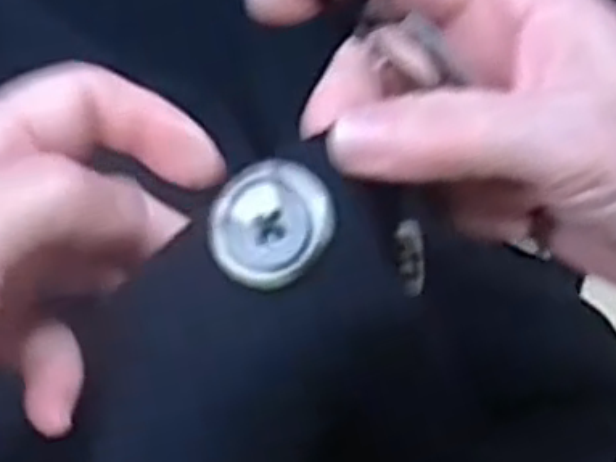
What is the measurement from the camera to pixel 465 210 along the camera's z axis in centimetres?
26.8

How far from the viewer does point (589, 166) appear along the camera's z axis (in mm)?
228

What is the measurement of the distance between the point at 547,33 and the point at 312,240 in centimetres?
7.5

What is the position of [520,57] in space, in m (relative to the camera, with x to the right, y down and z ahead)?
(0.049, -0.040, 0.247)

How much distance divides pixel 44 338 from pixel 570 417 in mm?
210

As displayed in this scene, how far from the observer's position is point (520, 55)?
247mm

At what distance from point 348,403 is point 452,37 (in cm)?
9.5

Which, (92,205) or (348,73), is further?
(348,73)

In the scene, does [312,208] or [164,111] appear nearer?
[312,208]

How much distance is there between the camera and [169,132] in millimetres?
253

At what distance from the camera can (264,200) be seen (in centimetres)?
22.9

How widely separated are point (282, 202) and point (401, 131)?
0.032m

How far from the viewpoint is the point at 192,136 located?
253mm

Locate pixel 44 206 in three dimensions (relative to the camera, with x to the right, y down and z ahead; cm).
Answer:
(-5.4, -0.5, 21.5)

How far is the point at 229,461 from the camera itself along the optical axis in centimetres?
27.1

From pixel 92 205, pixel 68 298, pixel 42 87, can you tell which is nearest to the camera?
pixel 92 205

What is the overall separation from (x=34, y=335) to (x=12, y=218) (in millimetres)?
55

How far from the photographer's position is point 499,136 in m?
0.230

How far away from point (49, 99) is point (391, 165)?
0.081m

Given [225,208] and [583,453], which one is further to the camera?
[583,453]

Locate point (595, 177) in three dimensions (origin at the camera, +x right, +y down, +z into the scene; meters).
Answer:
(0.062, -0.011, 0.229)

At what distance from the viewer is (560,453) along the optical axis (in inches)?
15.33

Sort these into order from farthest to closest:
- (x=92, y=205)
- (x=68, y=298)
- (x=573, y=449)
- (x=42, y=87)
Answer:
(x=573, y=449) > (x=68, y=298) > (x=42, y=87) > (x=92, y=205)
